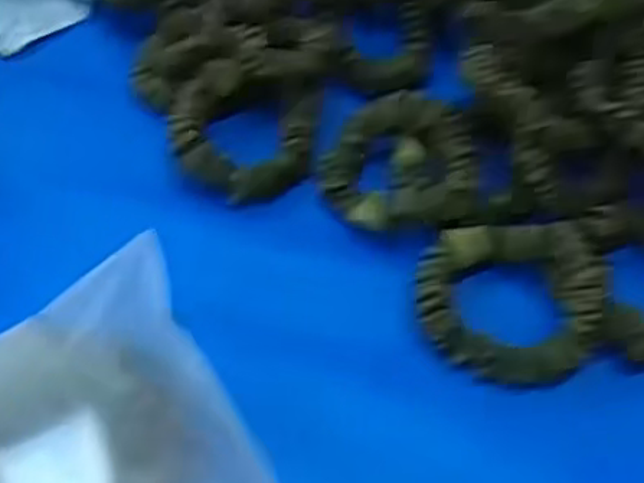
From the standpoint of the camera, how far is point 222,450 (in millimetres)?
285

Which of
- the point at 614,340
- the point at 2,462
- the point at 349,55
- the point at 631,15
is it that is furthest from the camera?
the point at 349,55

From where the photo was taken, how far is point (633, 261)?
0.346 metres

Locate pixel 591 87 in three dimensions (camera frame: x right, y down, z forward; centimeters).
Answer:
(11.1, -6.3, 36.0)

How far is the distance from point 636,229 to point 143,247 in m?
0.193

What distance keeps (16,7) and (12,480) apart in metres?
0.247

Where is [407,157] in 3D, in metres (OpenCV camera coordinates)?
(0.036, -0.035, 0.369)

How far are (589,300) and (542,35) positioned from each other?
119 mm

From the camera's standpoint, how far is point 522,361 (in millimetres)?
318

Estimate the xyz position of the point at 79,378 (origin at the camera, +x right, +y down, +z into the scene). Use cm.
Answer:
(-7.6, 4.3, 27.9)

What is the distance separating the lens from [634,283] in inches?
13.38

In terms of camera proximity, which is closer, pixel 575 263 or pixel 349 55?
pixel 575 263

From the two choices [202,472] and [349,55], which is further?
[349,55]

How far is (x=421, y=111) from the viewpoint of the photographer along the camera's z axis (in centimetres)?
36.0

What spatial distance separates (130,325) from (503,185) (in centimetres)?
15.9

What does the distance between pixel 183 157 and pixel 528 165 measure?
139 mm

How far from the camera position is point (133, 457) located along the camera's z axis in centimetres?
26.9

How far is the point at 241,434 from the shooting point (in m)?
0.292

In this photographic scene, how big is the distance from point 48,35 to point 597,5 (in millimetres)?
252

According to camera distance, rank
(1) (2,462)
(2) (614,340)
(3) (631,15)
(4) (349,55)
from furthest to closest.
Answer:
(4) (349,55) > (3) (631,15) > (2) (614,340) > (1) (2,462)

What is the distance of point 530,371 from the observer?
12.54 inches

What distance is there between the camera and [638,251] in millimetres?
347

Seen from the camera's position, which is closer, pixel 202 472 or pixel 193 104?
pixel 202 472
